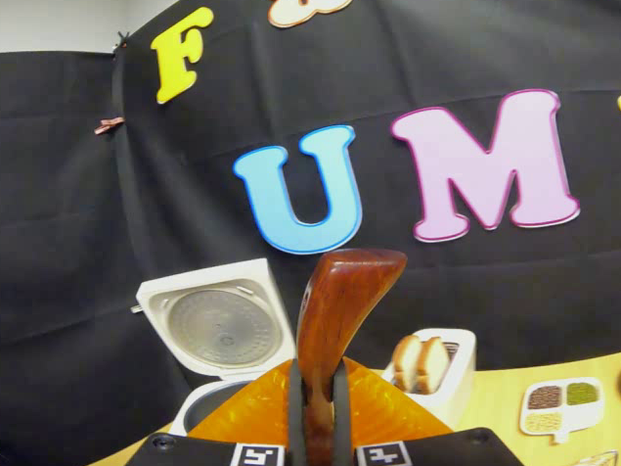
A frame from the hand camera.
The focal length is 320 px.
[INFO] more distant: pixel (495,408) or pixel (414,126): Pixel (414,126).
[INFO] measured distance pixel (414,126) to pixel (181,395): 129.5 centimeters.
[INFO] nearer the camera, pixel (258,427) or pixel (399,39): Pixel (258,427).
